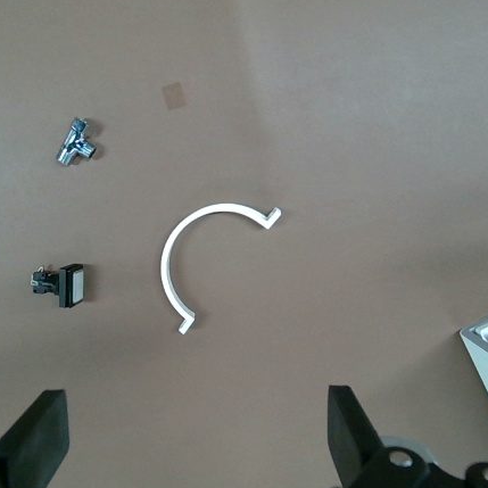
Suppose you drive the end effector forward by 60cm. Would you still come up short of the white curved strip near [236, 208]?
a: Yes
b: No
b
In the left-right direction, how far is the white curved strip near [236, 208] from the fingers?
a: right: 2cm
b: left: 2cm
a
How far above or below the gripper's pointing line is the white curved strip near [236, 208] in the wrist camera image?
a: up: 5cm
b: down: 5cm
a
